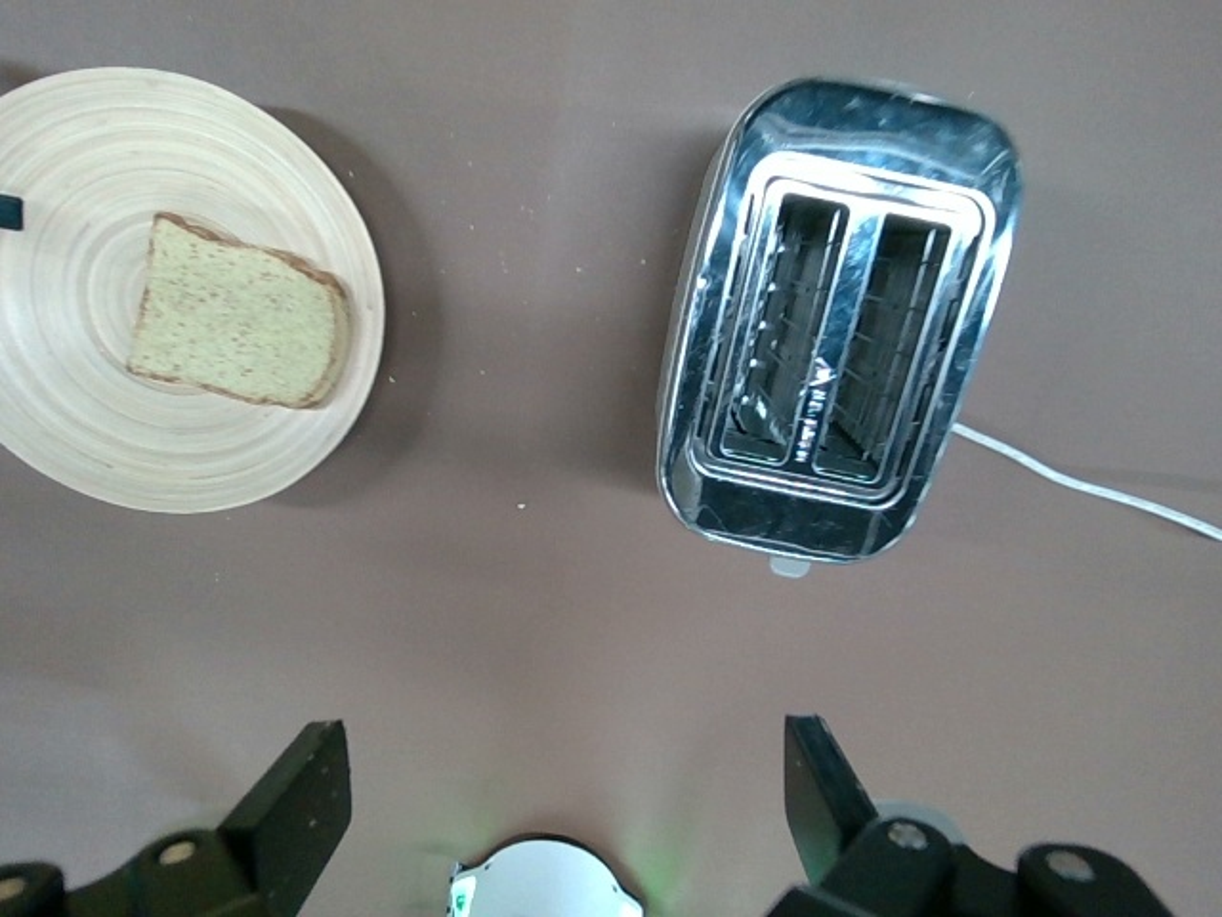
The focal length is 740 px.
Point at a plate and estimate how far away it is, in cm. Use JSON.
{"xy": [107, 148], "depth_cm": 52.4}
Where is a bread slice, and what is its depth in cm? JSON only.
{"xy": [243, 323], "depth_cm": 54.5}
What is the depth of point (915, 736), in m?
0.654
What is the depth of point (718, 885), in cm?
71.5
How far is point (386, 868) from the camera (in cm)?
73.2
